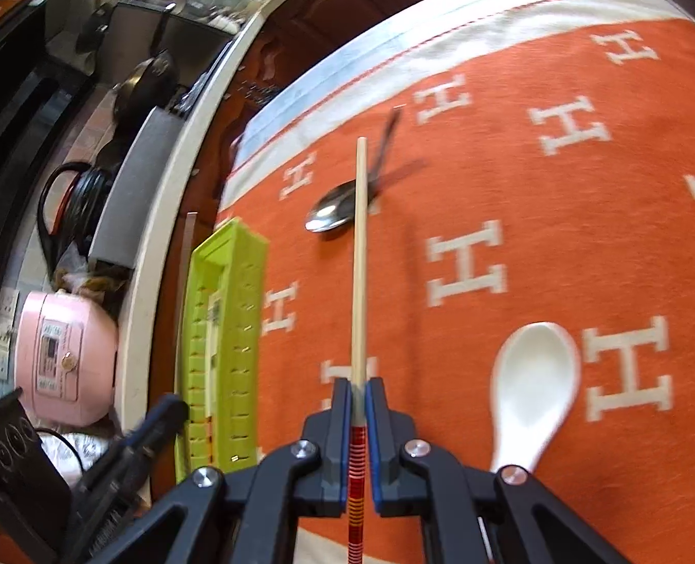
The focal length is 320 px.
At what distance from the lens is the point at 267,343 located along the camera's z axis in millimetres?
284

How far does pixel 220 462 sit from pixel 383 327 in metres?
0.183

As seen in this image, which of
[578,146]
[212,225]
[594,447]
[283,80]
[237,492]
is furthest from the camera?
[283,80]

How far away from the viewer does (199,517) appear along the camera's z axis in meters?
0.049

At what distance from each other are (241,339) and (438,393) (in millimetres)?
187

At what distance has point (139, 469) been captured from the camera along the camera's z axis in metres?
0.119

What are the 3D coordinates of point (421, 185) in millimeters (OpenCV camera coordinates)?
(52, -69, 212)

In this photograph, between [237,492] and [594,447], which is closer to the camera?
[237,492]

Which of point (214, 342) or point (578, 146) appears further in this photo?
point (214, 342)

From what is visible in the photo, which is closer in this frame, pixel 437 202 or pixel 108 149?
pixel 437 202

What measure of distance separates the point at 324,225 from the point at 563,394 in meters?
0.206

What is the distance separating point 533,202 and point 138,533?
21.5cm

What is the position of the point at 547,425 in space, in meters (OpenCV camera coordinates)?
(0.092, 0.064, 0.111)

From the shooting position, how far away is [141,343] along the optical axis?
0.378 metres

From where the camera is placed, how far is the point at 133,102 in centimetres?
58.6

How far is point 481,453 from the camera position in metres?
0.135

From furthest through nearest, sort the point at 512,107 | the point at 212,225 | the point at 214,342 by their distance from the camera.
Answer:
the point at 212,225 > the point at 214,342 > the point at 512,107

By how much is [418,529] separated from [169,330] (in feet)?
1.467

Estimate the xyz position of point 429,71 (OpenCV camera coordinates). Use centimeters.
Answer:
(7.4, -19.9, 23.9)

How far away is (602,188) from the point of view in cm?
12.5

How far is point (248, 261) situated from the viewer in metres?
0.301

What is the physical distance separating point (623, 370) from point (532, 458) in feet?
0.198

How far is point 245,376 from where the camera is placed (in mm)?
270
